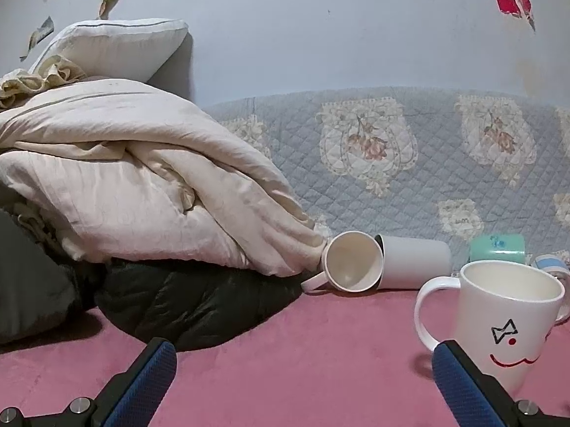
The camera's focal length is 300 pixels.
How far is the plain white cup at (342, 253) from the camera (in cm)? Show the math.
Real size ≈ 7.8 cm
Edge pixels: (342, 232), (342, 290)
Size in the image = 290 - 232 = 58 px
Depth = focal length × real size / size in the image = 300 × 7.8 / 58 = 40.3 cm
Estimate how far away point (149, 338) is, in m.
0.29
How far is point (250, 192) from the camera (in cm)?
35.6
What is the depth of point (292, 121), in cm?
56.5
